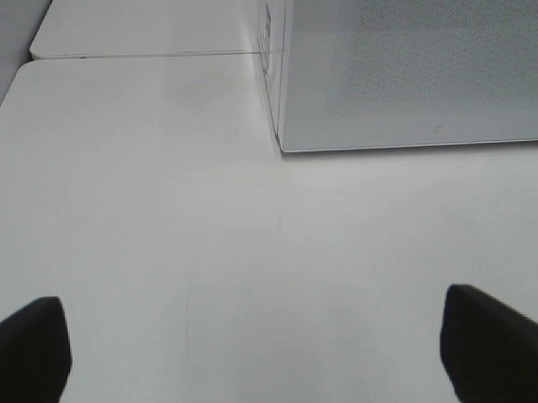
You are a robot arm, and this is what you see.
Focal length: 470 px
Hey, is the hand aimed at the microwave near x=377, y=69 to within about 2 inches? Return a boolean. false
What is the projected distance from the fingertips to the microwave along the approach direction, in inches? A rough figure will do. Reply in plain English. The forward distance from the fingertips along the approach axis to the microwave is 15 inches.
